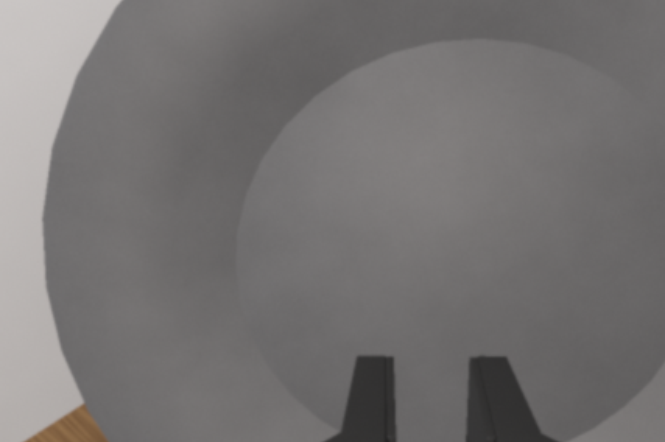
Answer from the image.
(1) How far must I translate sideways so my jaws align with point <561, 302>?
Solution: 4.8 centimetres to the right
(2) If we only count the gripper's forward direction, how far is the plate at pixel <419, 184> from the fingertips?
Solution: 7.6 centimetres
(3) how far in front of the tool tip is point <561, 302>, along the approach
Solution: 7.5 centimetres
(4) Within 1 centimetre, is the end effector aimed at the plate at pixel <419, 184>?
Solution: no
